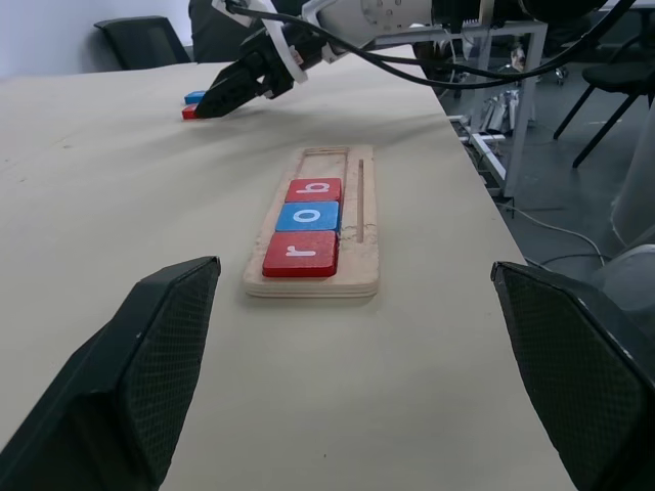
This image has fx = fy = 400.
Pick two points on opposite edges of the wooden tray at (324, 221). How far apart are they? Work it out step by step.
Actual size: about 5.8 cm
Opposite edges: (264, 221), (376, 221)
Size in the image = 376 - 264 = 112 px
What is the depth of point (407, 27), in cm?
32.9
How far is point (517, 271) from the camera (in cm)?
9.0
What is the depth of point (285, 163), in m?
0.295
